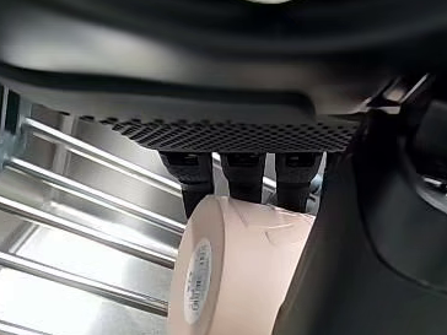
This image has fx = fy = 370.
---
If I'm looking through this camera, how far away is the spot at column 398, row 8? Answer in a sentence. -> The depth of the spot at column 398, row 8 is 4.6 cm.
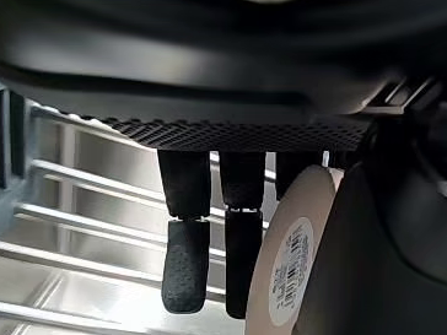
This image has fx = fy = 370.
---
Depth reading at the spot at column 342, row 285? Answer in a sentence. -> The spot at column 342, row 285 lies at roughly 6.8 cm from the camera.
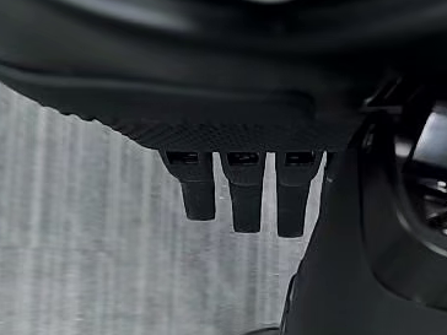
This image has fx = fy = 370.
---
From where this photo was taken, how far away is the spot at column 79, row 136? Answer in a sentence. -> The distance from the camera to the spot at column 79, row 136 comes out to 60.6 cm.
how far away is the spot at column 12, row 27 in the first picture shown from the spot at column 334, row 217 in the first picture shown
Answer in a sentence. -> The Euclidean distance from the spot at column 334, row 217 in the first picture shown to the spot at column 12, row 27 in the first picture shown measures 5.7 cm.
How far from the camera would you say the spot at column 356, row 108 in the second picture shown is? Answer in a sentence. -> In camera coordinates, the spot at column 356, row 108 in the second picture shown has a depth of 6.3 cm.
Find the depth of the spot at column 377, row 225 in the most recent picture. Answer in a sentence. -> The camera sees the spot at column 377, row 225 in the most recent picture at a depth of 5.7 cm.
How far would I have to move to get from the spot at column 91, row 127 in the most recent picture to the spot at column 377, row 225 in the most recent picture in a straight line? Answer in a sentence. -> Taking depth into account, the spot at column 91, row 127 in the most recent picture and the spot at column 377, row 225 in the most recent picture are 59.7 cm apart.
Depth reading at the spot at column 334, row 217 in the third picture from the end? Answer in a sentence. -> The spot at column 334, row 217 in the third picture from the end appears at a camera distance of 6.9 cm.
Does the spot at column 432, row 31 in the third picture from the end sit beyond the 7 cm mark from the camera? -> No
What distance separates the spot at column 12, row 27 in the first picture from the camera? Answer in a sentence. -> In camera coordinates, the spot at column 12, row 27 in the first picture has a depth of 5.5 cm.
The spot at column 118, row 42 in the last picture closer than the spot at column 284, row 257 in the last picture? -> Yes
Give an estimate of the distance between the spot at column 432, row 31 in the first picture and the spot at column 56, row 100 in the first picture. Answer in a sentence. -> The distance from the spot at column 432, row 31 in the first picture to the spot at column 56, row 100 in the first picture is 5.7 cm.
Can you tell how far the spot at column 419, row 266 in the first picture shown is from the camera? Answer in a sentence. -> The range from the camera to the spot at column 419, row 266 in the first picture shown is 5.6 cm.
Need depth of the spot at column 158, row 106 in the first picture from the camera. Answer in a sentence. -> Along the camera's viewing axis, the spot at column 158, row 106 in the first picture is 6.6 cm out.
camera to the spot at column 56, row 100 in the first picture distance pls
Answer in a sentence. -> The spot at column 56, row 100 in the first picture appears at a camera distance of 6.7 cm.
